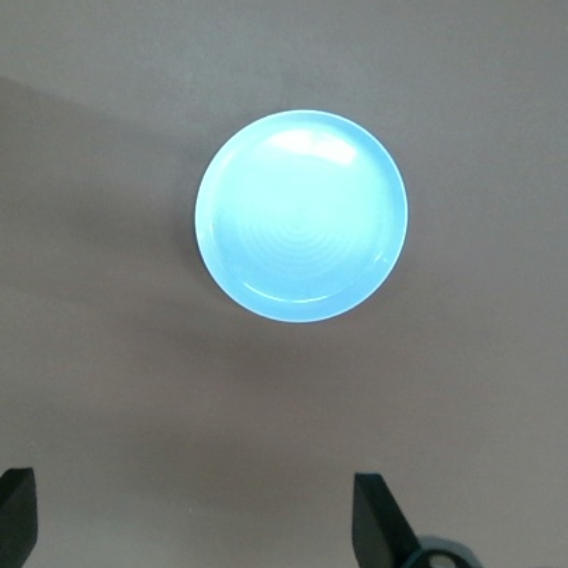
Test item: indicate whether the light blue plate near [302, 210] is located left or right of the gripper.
right
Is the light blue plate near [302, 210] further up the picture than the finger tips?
yes
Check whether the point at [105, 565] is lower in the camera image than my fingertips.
yes
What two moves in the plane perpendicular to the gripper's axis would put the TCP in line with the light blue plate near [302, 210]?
right by 74 mm and up by 93 mm
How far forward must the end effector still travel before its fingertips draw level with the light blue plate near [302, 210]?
331 mm
